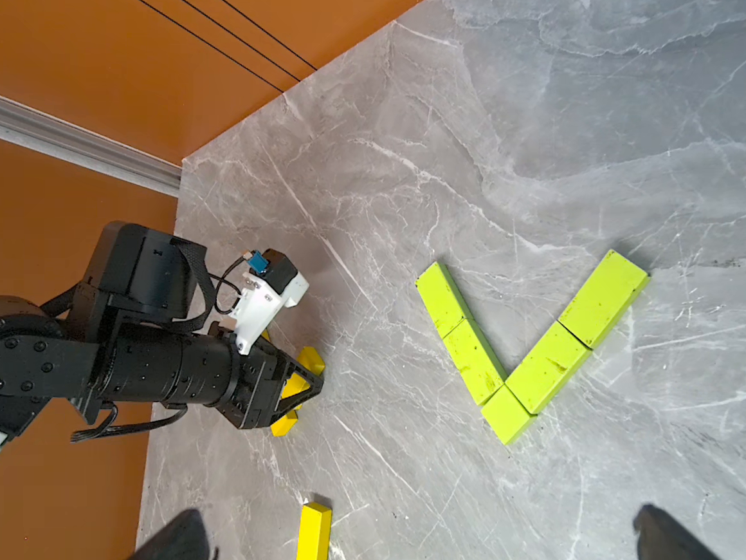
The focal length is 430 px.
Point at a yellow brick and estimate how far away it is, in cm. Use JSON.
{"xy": [471, 353], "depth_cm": 35.6}
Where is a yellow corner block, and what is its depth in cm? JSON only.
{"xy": [557, 355], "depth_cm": 31.2}
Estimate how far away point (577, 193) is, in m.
0.342
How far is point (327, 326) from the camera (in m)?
0.493
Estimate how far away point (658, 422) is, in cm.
28.0
